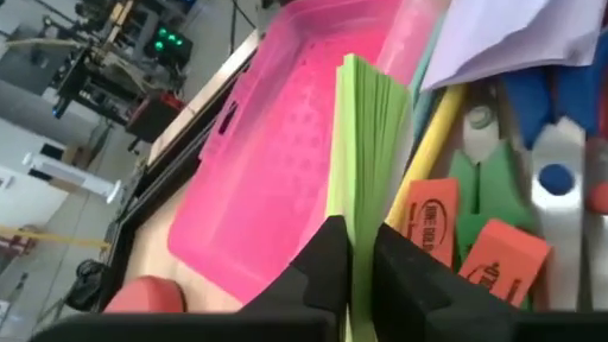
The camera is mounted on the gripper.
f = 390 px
[INFO] the point at (x=83, y=26) observed depth: 4210 mm
[INFO] the point at (x=311, y=177) camera depth: 242 mm
[INFO] the point at (x=589, y=166) depth estimate: 121 mm
[INFO] true distance the point at (x=131, y=12) to the point at (x=311, y=177): 4904 mm
[INFO] spatial distance the point at (x=175, y=172) to the point at (x=83, y=26): 4649 mm
[INFO] the point at (x=175, y=172) z-depth: 440 mm
[INFO] camera range to the point at (x=302, y=210): 236 mm
[INFO] distance the point at (x=61, y=81) to the point at (x=589, y=166): 4635 mm
